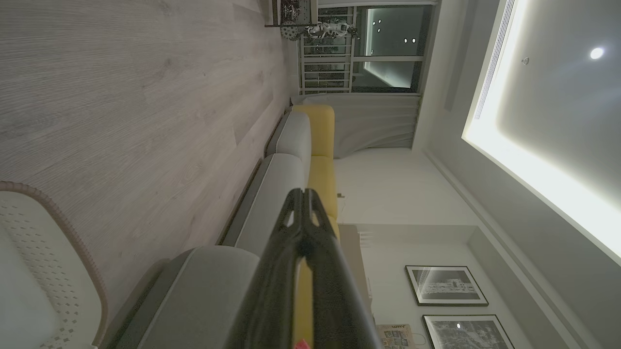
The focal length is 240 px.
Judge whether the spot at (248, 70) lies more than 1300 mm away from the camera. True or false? True.
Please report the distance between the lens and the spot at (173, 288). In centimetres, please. The range from the camera to the spot at (173, 288) is 59 cm.
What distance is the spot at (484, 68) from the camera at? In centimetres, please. The distance between the lens and the spot at (484, 68) is 289 cm.
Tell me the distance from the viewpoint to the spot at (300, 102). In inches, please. Along the camera's viewing axis, the spot at (300, 102) is 139 in out.
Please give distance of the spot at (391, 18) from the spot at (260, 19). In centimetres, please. Going straight from the spot at (391, 18) to the spot at (260, 19) covers 251 cm.
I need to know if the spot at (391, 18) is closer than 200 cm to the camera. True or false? False.
